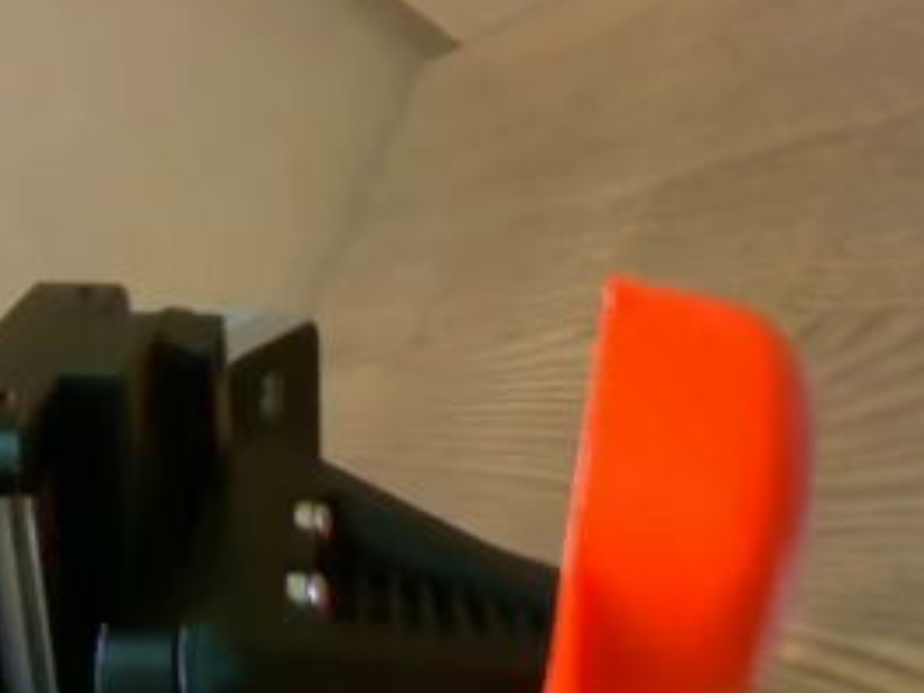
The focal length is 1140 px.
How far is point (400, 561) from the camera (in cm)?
17.3
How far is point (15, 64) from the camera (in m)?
0.761
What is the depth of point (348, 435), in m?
0.750
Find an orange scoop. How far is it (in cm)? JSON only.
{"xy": [691, 495], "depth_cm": 13.1}
